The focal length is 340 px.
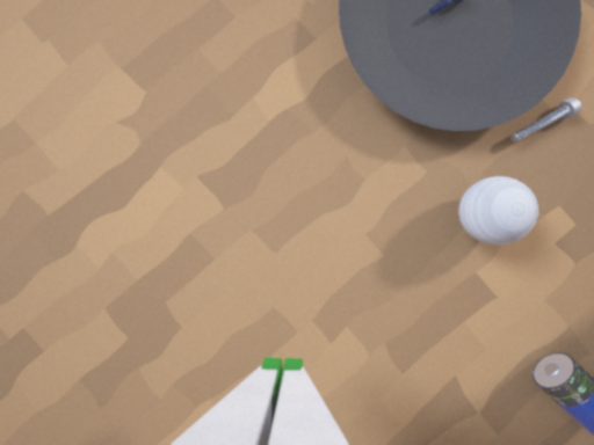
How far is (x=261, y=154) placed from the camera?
8.66 inches

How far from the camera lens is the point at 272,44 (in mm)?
221

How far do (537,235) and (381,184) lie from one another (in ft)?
0.347

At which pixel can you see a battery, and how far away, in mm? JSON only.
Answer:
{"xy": [567, 386], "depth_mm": 193}

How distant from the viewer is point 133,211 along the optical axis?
8.64 inches

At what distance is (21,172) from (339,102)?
0.210 m

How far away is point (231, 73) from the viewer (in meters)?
0.221

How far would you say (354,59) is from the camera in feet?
0.668

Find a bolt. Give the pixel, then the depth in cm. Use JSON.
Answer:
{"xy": [563, 110], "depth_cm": 21.2}

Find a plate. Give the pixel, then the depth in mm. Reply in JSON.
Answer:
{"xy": [461, 56], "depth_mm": 217}

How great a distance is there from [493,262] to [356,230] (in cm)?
9.0

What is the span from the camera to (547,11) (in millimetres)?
210

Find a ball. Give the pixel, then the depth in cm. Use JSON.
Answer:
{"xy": [498, 211], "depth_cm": 18.2}

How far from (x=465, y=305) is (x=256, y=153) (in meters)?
0.166

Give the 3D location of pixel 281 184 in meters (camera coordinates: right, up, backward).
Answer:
(-0.010, 0.024, -0.220)

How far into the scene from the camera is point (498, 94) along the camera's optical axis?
0.209 m

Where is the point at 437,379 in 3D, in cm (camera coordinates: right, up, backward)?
(9.0, -10.0, -21.8)

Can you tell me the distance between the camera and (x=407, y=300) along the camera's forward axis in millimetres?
219
